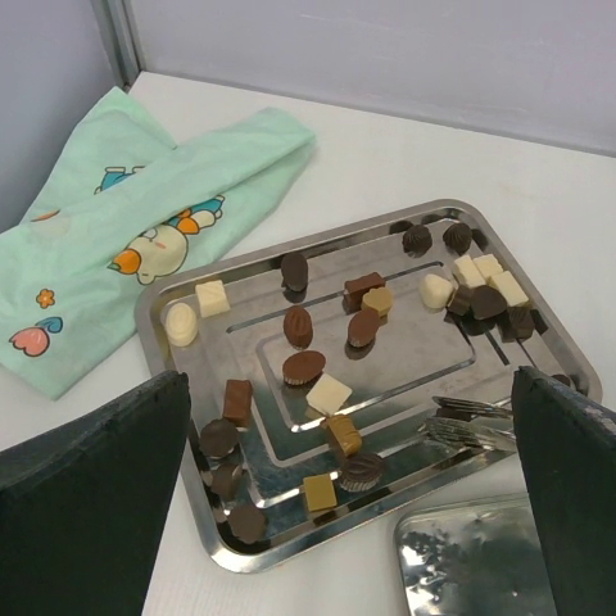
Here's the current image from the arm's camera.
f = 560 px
Where the shiny metal tray at (436,356) currently is, that's where the chocolate at (297,317) should go; what's the move in the camera's left/right, up/down and forward/back directions?
4.8 in to the right, 1.3 in down, 0.2 in forward
which way does the shiny metal tray at (436,356) need to move to get to the cream cube at (213,302)? left or right?
left
